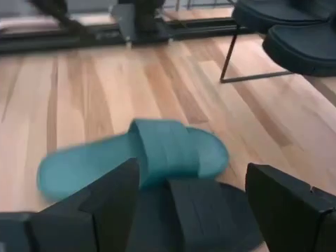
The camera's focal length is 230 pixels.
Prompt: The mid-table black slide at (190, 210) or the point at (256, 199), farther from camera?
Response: The mid-table black slide at (190, 210) lies farther out.

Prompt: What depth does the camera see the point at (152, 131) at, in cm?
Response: Somewhere near 30.5 centimeters.

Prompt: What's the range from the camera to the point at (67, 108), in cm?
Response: Roughly 41.2 centimeters.

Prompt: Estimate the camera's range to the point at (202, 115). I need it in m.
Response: It's 0.423 meters away.

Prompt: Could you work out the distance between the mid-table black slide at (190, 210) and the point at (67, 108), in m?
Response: It's about 0.296 meters.

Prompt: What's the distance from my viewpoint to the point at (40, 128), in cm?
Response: 37.7 centimeters, roughly.

